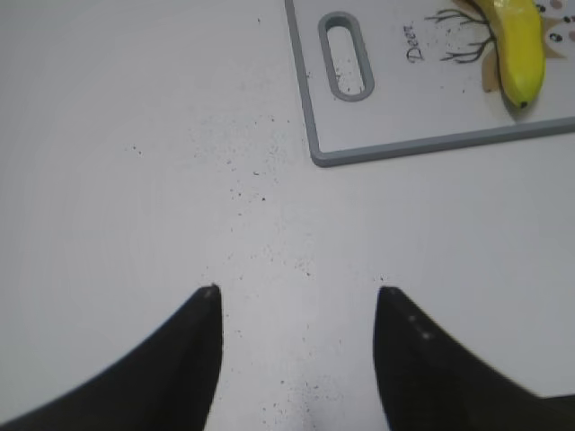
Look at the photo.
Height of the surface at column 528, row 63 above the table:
37 mm
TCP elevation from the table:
203 mm
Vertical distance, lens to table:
325 mm
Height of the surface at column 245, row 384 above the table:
0 mm
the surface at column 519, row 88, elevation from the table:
33 mm
